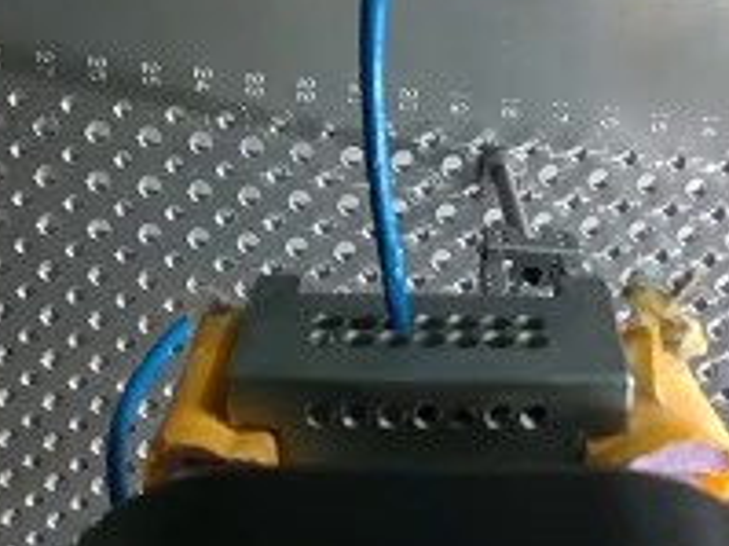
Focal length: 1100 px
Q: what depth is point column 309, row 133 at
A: roughly 0.444 meters
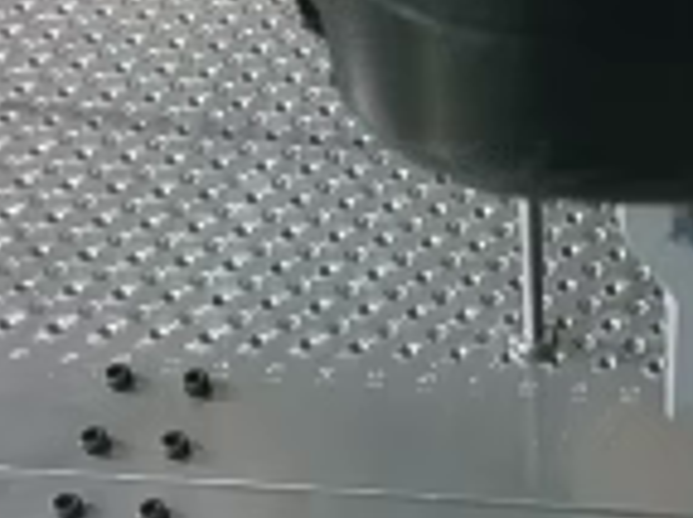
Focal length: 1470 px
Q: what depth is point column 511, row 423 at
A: roughly 0.564 meters
